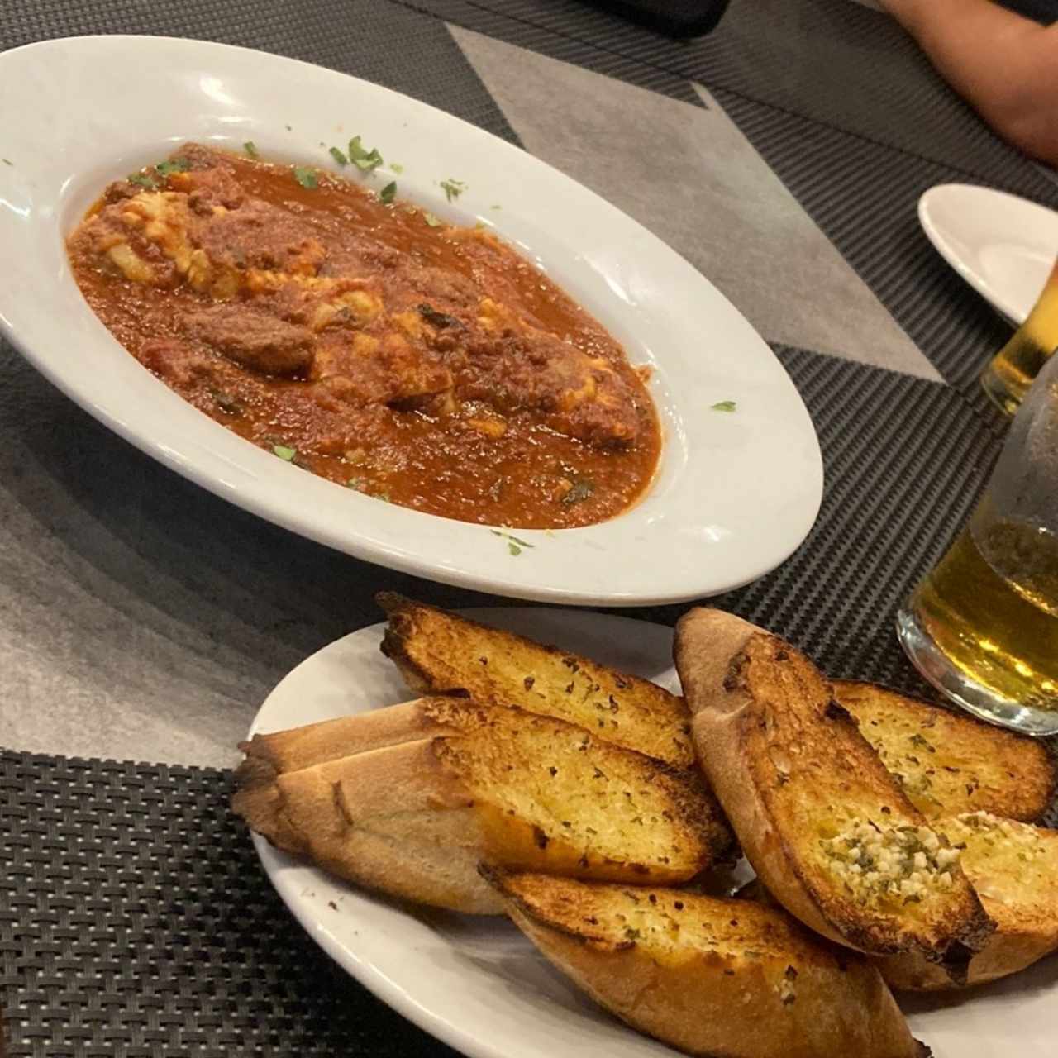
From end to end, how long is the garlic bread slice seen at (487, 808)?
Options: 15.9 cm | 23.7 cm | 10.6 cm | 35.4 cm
10.6 cm
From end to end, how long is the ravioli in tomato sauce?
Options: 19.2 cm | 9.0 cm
19.2 cm
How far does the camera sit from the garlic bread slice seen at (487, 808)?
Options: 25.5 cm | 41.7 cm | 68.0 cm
41.7 cm
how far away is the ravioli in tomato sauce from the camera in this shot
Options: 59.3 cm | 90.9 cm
59.3 cm
